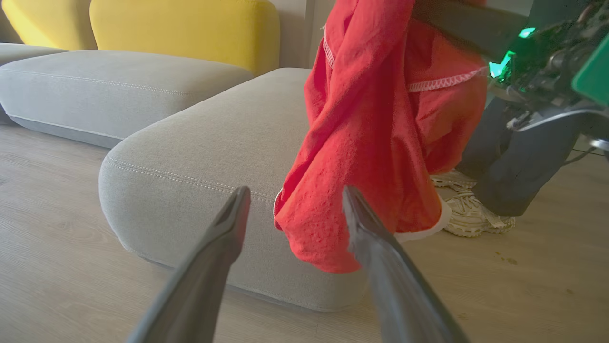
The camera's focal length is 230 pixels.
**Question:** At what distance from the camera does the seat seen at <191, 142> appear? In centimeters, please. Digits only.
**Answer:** 44.5

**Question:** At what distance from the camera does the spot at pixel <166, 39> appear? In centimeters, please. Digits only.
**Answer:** 124.5

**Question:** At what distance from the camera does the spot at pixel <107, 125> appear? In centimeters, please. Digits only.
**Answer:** 90.5

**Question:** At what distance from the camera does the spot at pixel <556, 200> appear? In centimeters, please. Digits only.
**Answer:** 107.5

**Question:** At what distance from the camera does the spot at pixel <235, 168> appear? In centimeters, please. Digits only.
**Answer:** 40.0

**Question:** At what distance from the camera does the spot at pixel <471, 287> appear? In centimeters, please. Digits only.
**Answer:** 64.4

